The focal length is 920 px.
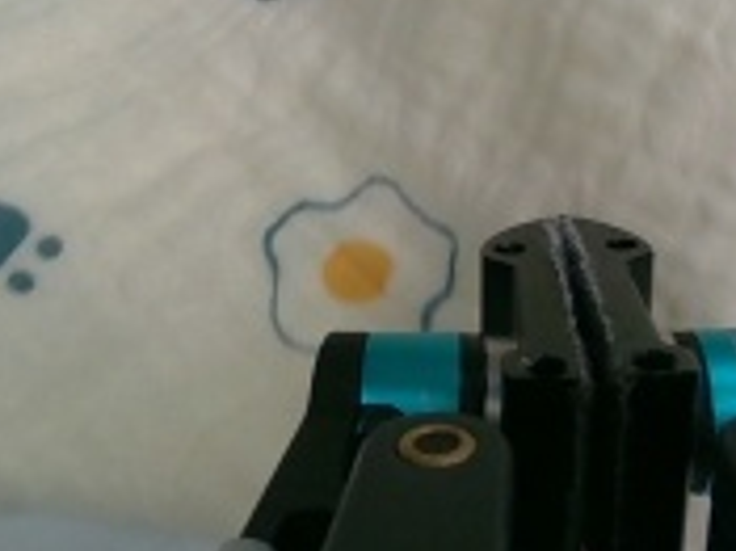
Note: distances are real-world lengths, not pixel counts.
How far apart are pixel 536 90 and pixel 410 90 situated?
0.019 m

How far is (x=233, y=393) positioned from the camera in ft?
0.356

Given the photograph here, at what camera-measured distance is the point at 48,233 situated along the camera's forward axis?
13.5 cm

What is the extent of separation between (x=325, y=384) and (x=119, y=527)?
0.038 m

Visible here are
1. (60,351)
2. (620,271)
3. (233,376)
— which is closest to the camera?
(620,271)

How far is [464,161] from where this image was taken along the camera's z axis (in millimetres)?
119

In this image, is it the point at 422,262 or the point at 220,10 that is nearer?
the point at 422,262

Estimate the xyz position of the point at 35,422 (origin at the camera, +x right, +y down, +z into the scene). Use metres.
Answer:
(-0.044, 0.020, 0.127)

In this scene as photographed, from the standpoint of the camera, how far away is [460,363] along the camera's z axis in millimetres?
83

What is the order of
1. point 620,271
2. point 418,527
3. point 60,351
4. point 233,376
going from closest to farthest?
point 418,527, point 620,271, point 233,376, point 60,351

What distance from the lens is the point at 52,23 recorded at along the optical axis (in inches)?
5.85

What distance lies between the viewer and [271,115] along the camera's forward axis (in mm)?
129

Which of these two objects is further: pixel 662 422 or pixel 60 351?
pixel 60 351

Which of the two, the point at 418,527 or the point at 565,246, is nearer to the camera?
the point at 418,527

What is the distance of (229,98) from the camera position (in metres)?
0.131

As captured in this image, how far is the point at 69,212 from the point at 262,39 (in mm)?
37

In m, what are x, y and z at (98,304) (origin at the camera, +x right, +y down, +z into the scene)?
(-0.034, 0.004, 0.121)

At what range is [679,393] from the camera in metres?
0.075

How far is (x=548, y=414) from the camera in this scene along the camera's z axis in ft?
0.252

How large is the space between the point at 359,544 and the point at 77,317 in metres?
0.082

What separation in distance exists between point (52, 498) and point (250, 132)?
5.5 cm

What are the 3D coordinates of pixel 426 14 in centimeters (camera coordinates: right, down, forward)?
(0.8, -3.6, 12.5)
